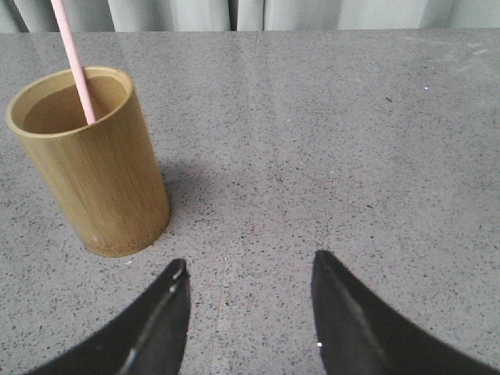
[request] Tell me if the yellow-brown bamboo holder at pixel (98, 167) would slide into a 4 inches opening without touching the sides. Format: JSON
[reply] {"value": true}
